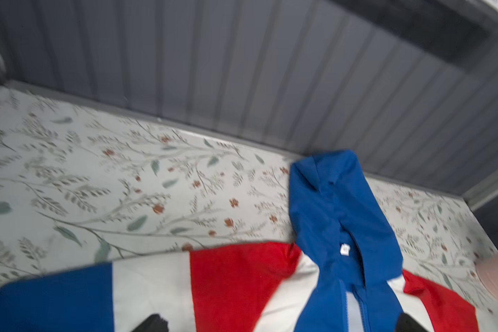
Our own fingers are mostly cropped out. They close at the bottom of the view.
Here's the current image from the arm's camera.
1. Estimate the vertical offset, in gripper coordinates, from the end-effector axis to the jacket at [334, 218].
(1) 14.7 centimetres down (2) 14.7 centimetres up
1
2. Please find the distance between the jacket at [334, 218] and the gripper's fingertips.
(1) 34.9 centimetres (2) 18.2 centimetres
1
